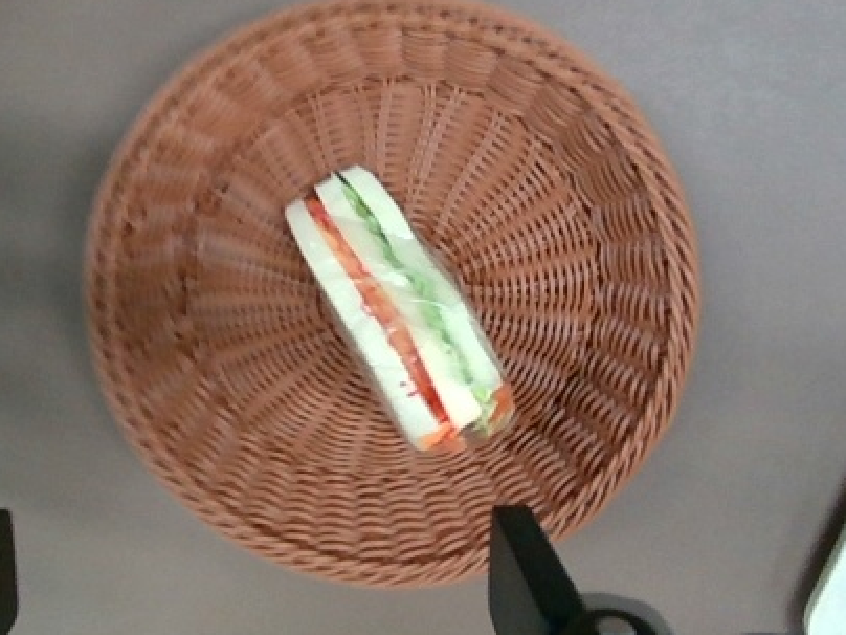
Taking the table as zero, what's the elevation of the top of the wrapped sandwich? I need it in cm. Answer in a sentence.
Its top is 13cm up.
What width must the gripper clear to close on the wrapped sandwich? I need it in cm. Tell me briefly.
About 5cm, judging by the image.
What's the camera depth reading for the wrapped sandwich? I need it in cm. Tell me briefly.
Depth: 33cm.
